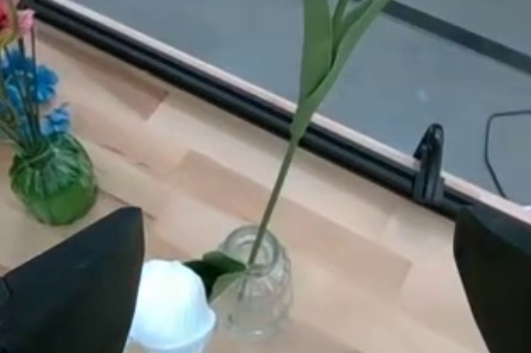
Is the green vase skinnier than 3 centimeters? -> Nope.
Right or left: which way would the green vase need to move to be horizontally centred in the frame? -> Right.
